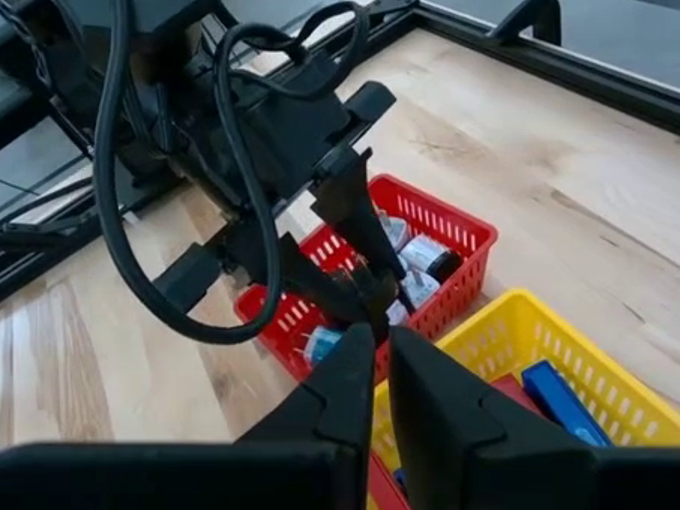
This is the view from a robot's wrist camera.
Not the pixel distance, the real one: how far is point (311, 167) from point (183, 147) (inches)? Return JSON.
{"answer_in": 2.6}

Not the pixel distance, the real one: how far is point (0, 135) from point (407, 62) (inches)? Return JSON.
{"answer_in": 26.6}

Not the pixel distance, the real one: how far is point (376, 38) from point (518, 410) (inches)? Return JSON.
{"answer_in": 23.6}

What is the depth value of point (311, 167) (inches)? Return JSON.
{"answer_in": 10.5}

